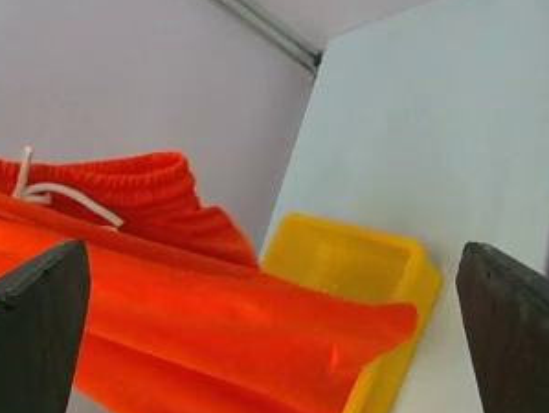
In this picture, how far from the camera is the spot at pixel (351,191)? around 930mm
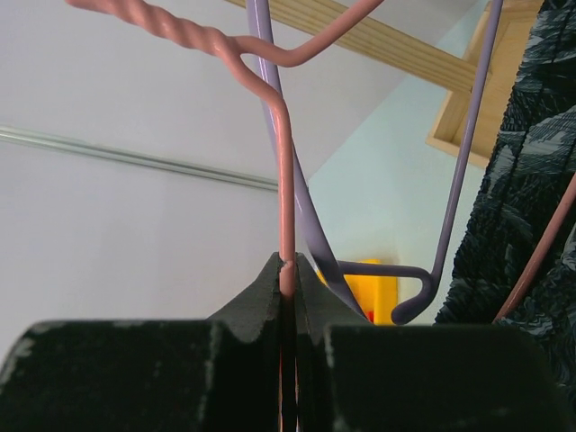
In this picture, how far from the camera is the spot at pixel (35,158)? around 893mm
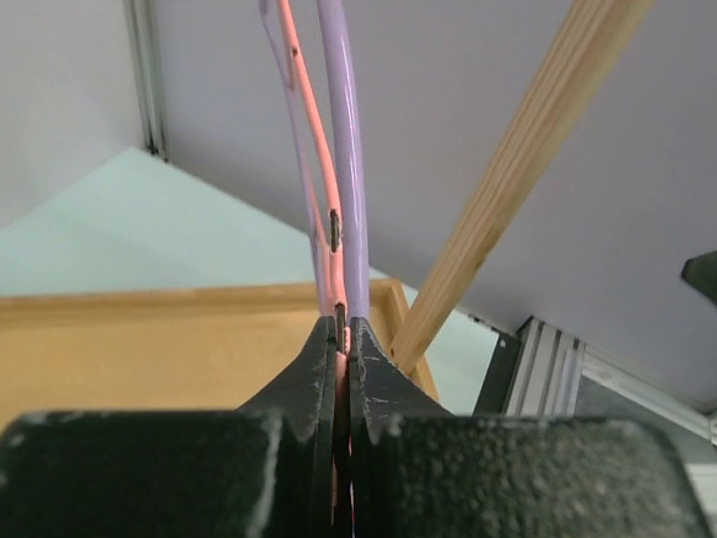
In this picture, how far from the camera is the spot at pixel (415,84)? around 604mm
